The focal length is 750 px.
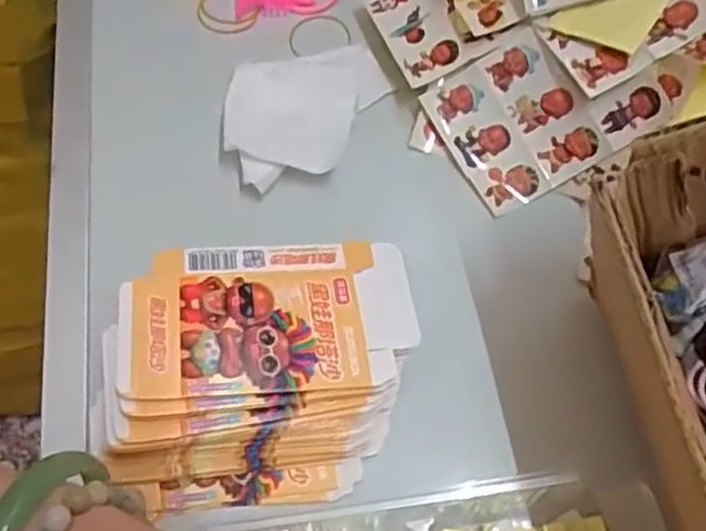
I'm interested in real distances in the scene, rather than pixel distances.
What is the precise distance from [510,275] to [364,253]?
0.326 ft

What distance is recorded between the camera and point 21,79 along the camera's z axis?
1.876ft

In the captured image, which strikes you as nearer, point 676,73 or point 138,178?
point 676,73

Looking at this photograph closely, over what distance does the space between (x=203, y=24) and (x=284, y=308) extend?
247 mm

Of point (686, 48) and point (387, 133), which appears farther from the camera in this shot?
point (387, 133)

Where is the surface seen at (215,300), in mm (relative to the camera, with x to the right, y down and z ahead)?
(-70, 17, 372)

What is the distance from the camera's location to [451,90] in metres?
0.47

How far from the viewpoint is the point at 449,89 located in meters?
0.47

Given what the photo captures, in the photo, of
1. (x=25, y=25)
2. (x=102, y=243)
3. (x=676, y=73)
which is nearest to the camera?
(x=676, y=73)

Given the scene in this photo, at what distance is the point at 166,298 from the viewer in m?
0.37

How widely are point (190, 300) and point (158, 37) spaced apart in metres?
0.25

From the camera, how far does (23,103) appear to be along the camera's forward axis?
0.59 meters

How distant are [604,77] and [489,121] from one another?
0.07 metres

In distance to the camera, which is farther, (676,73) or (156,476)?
(676,73)

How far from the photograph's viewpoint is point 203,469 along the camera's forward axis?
37.7cm

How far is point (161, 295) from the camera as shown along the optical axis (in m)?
0.37

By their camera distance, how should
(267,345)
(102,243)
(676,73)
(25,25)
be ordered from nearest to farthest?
(267,345), (676,73), (25,25), (102,243)

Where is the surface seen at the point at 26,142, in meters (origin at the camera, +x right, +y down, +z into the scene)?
(-0.286, -0.107, 0.627)

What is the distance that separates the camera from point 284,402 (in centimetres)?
35.6

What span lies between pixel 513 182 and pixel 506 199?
0.042 ft

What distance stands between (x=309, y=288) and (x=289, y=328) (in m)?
0.03

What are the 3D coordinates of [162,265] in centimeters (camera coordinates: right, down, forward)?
(-9.8, 0.0, 37.5)

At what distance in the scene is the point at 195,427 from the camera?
1.143ft
